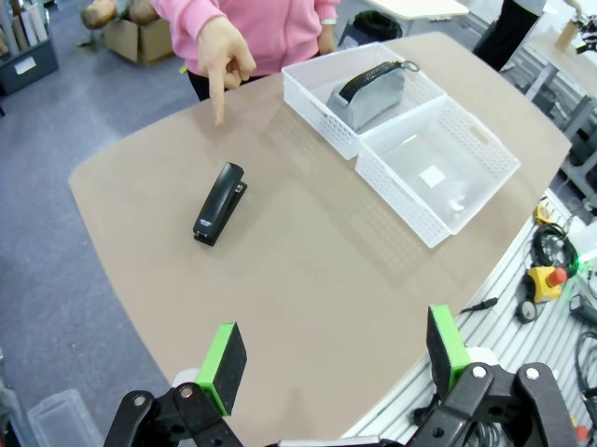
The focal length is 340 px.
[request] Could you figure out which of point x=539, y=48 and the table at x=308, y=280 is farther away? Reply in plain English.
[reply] Point x=539, y=48 sits farther back.
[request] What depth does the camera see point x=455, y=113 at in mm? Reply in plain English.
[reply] 640 mm.
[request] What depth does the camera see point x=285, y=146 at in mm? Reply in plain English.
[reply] 593 mm, roughly.
